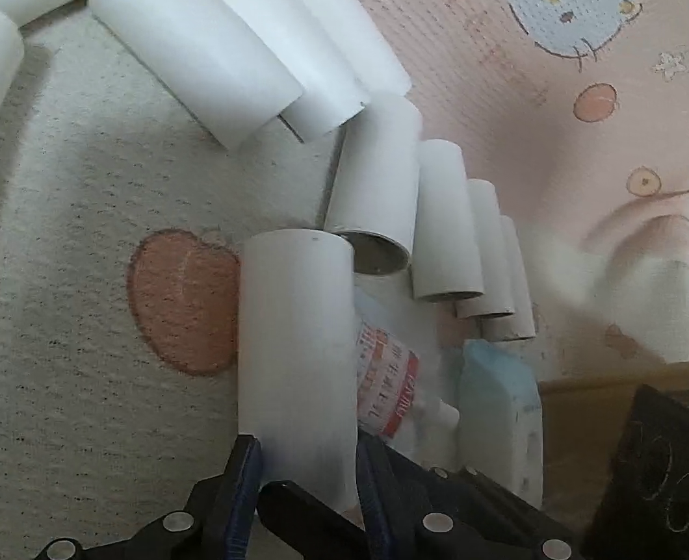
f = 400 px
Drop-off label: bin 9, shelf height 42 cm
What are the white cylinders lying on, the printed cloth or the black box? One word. Cloth
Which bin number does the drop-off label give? The label gives bin 9.
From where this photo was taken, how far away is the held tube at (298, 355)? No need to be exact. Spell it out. twelve centimetres
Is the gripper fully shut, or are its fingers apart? Open, fingers apart
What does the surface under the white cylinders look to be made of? Textured fabric
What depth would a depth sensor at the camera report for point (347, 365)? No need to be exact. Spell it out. thirteen centimetres
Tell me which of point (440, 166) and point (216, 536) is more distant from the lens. point (440, 166)
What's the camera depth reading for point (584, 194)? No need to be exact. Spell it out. forty-five centimetres
